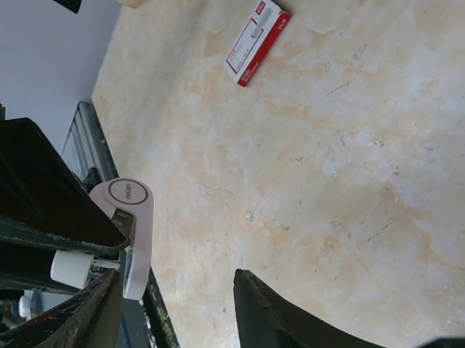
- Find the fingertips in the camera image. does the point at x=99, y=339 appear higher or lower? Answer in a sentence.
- The point at x=99, y=339 is lower in the camera image.
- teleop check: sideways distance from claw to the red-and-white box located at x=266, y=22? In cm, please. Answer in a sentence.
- Centering the tool tip on the red-and-white box located at x=266, y=22 calls for a sideways translation of 7.0 cm to the right.
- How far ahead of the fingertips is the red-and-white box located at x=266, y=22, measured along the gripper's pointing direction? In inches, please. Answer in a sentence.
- The approach-axis offset between the TCP and the red-and-white box located at x=266, y=22 is 9.6 in.
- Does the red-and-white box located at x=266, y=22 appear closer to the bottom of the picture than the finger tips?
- No.
